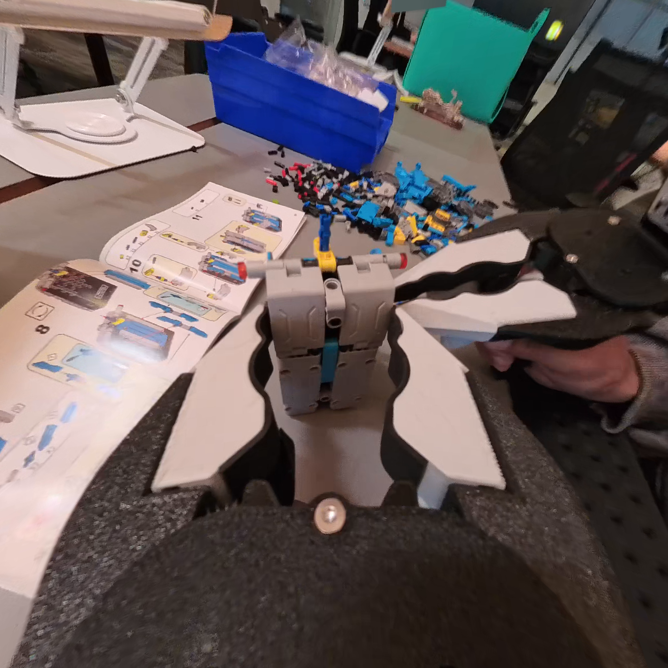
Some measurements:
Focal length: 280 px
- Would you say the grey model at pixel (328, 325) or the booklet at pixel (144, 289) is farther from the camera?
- the booklet
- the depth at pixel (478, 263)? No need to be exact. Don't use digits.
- one hundred sixty-four millimetres
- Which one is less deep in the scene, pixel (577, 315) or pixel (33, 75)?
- pixel (577, 315)
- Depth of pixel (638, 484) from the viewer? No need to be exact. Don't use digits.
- two hundred fifteen millimetres
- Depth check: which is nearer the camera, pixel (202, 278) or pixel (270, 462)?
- pixel (270, 462)
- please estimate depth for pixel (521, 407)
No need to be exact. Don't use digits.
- two hundred forty-nine millimetres
